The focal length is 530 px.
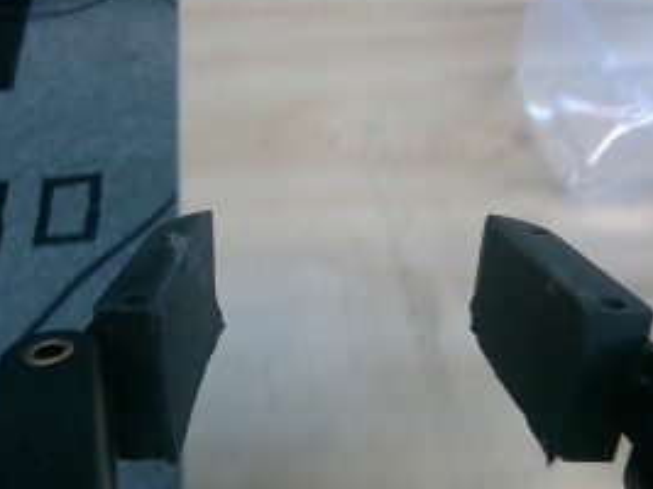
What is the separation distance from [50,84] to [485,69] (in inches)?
40.80

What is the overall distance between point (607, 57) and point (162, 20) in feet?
3.625

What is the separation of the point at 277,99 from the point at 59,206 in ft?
2.627

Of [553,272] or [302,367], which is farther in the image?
[302,367]

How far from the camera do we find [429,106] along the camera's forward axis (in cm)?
23.4

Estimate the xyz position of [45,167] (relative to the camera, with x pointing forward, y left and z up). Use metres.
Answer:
(0.935, 0.512, 0.140)

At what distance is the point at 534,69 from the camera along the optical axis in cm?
25.1

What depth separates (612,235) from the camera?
0.680 ft

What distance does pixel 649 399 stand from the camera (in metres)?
0.071

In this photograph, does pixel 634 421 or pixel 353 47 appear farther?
pixel 353 47

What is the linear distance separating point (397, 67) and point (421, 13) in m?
0.044

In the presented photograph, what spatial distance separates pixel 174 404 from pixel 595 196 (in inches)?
7.65

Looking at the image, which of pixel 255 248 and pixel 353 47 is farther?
pixel 353 47

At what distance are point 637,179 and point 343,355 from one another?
5.69 inches

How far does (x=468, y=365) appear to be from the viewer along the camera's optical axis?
17.7cm

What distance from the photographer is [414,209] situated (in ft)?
0.675

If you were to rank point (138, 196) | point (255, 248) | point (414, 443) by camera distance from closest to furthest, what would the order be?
point (414, 443), point (255, 248), point (138, 196)

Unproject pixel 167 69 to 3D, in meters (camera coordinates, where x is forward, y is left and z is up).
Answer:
(1.079, 0.330, 0.363)

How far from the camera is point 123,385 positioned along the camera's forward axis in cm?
7.3

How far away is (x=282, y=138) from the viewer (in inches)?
8.60

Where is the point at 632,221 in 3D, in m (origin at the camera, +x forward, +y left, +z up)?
(0.211, -0.118, 0.009)

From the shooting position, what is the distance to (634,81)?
0.828ft

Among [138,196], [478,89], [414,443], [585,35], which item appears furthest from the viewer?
[138,196]
